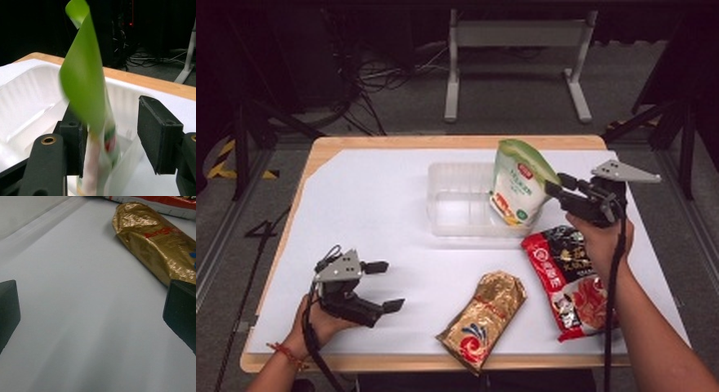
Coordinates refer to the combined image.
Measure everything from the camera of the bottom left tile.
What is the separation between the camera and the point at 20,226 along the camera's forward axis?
215 mm

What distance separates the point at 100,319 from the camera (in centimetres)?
15.8

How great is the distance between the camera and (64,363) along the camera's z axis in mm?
127

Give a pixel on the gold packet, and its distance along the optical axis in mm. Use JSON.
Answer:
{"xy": [176, 248], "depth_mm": 204}

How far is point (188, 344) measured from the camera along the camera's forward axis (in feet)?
0.280

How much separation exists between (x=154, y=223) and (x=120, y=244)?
47 mm

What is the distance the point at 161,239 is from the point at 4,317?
0.190 m

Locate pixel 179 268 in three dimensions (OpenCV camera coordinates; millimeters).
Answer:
(82, -26, 190)

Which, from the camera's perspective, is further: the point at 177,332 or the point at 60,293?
the point at 60,293

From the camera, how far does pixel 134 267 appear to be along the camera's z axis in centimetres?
21.7

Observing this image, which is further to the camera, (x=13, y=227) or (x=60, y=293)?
(x=13, y=227)

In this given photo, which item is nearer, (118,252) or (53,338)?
(53,338)

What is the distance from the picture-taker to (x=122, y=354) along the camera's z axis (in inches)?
5.60

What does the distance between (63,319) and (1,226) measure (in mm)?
131

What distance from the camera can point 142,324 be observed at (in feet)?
0.540

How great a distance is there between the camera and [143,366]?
0.140m

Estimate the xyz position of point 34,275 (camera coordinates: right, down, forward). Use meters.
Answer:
(-0.065, -0.019, 0.175)

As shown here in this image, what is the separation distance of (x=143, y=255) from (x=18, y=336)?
0.162 m
